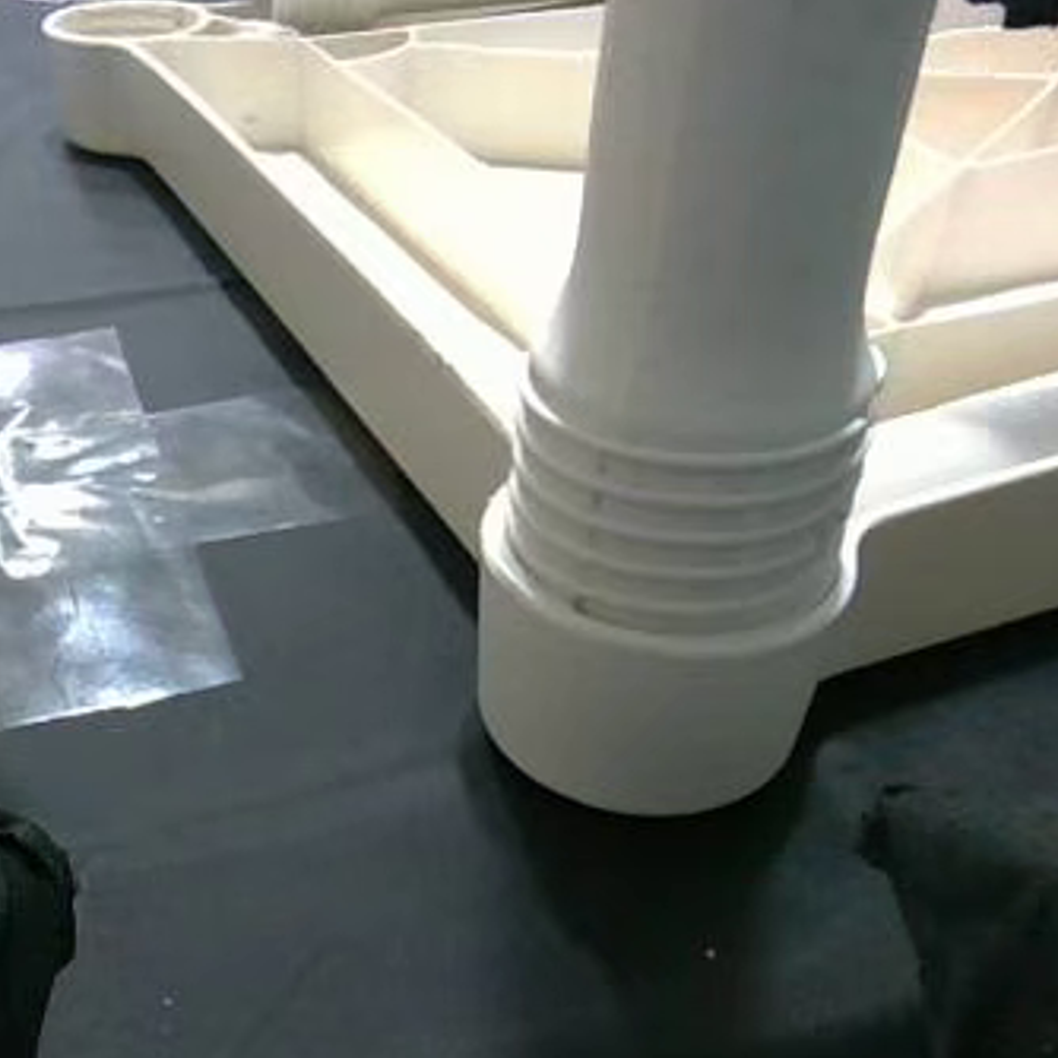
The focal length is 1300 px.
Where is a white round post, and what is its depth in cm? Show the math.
Location: (666, 590)
Endpoints: (535, 357), (868, 405)
Size in pixels = √((868 − 535)² + (405 − 357)²) = 336 px
Actual size ≈ 4.3 cm
Depth = focal length × actual size ÷ size in pixels = 1300 × 4.3 ÷ 336 = 16.6 cm
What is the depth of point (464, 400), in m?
0.241
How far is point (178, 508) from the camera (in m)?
0.268
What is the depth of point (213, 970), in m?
0.181
